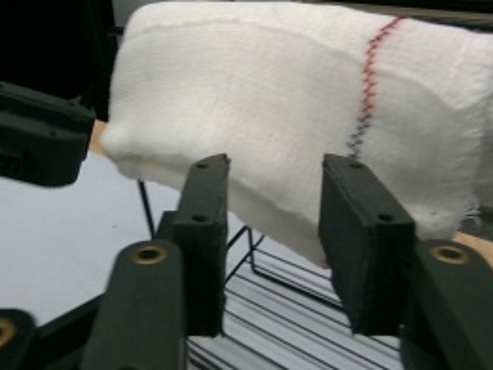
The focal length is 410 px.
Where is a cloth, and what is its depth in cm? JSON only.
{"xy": [275, 84], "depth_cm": 14.6}
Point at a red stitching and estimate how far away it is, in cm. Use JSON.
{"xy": [370, 84], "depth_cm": 12.9}
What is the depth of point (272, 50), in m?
0.146
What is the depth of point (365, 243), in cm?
7.3
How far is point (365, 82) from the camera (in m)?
0.130
